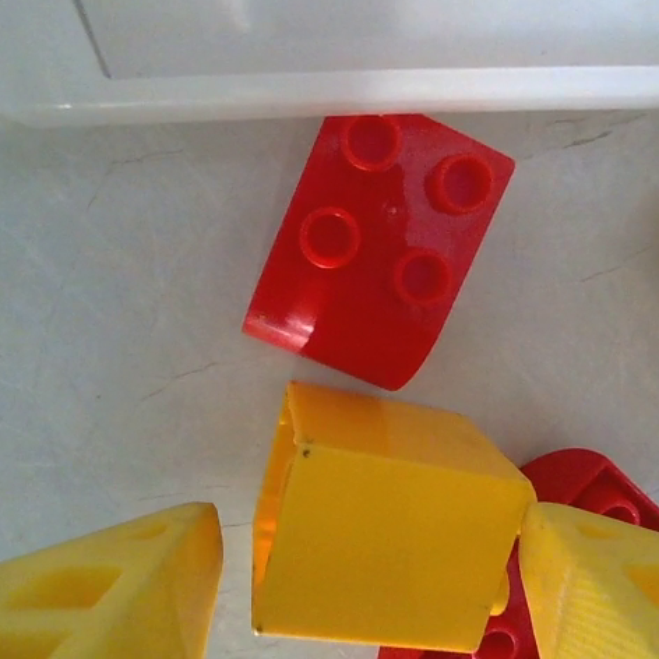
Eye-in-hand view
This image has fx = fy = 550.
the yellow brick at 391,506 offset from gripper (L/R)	0.3cm right
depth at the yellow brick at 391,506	8.1cm
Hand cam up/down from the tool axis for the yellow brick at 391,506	up
